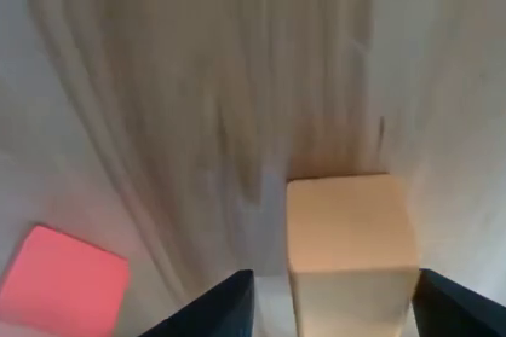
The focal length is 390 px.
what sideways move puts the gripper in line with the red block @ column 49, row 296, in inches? left: 3.1 in
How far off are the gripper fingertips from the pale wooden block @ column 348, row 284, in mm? 20 mm
